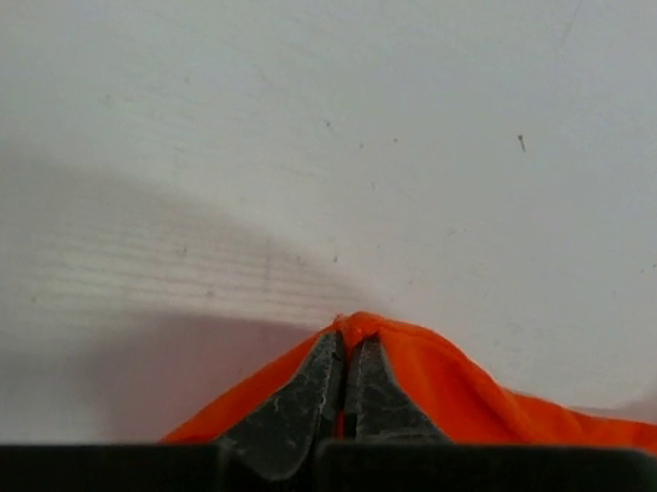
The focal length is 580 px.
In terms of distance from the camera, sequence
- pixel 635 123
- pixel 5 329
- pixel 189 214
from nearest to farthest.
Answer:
pixel 5 329
pixel 189 214
pixel 635 123

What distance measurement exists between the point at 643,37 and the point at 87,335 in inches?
15.81

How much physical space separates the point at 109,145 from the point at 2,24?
0.162ft

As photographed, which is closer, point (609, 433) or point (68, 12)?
point (68, 12)

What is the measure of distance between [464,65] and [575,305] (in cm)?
15.8

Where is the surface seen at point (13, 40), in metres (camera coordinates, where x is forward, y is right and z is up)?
(0.208, -0.106, 0.069)

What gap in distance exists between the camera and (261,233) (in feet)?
0.806

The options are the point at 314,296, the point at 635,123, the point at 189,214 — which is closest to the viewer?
the point at 189,214

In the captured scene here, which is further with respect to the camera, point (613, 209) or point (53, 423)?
point (613, 209)

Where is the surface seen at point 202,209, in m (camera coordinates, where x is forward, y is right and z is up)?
(0.234, -0.049, 0.014)

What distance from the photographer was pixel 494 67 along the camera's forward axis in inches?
12.66

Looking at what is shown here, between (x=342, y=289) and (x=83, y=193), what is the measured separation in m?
0.112

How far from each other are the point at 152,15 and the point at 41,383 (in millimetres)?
142

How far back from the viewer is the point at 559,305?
13.20 inches

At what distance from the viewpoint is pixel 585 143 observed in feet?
1.175

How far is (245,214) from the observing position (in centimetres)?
24.3

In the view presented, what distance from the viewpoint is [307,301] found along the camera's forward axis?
0.833ft

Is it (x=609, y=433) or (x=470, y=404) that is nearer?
(x=470, y=404)

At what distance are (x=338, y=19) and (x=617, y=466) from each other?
26.8cm

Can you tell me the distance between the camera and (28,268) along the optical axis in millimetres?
203

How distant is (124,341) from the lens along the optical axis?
216mm

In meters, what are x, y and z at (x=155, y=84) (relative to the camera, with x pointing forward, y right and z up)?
(0.230, -0.065, 0.061)

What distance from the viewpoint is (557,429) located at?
0.984ft
